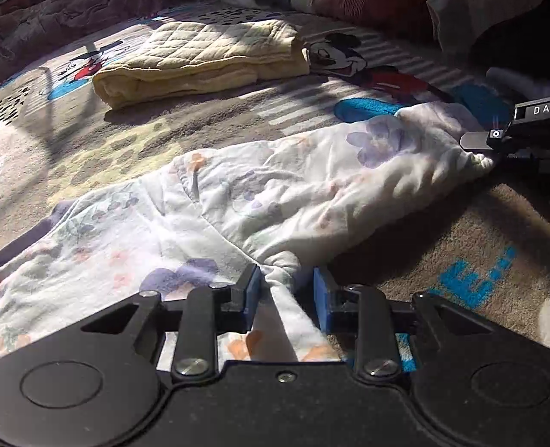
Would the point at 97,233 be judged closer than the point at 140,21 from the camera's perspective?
Yes

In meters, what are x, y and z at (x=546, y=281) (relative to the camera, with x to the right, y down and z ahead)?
(0.170, 0.041, 0.145)

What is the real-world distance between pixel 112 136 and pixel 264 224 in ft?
0.758

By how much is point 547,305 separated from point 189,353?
7.70 inches

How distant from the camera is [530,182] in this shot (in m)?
0.200

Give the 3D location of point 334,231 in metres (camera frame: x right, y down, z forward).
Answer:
(0.030, 0.004, 0.163)

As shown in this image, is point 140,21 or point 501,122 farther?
point 140,21

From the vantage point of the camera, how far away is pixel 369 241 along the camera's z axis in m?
0.183

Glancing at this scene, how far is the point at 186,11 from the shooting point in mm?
798

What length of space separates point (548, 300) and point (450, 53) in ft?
1.273

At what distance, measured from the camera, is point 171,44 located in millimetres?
371

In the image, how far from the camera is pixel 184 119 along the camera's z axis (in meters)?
0.303

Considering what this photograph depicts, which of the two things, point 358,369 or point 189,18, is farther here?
point 189,18

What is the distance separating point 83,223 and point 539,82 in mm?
434

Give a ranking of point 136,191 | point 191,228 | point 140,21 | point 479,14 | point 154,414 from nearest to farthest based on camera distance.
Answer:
point 154,414 < point 191,228 < point 136,191 < point 479,14 < point 140,21

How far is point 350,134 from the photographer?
0.748 feet

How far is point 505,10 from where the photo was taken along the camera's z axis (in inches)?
10.84

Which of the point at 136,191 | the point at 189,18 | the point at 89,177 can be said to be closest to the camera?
the point at 136,191

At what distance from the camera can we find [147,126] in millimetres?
307

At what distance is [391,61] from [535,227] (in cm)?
31.5

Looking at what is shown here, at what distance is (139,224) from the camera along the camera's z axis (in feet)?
0.615

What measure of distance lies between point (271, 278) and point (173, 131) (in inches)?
8.22

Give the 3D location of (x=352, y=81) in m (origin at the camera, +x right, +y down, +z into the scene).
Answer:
(0.091, -0.166, 0.343)
